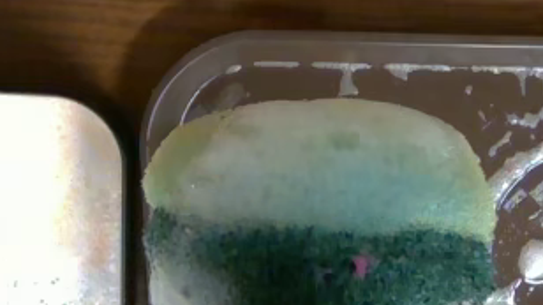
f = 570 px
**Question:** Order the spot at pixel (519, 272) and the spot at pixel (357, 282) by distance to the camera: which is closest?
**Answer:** spot at pixel (357, 282)

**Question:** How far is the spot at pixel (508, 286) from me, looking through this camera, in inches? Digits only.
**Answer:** 10.5

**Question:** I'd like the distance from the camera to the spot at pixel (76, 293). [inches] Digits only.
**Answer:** 10.3

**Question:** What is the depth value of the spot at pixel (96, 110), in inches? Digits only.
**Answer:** 9.6

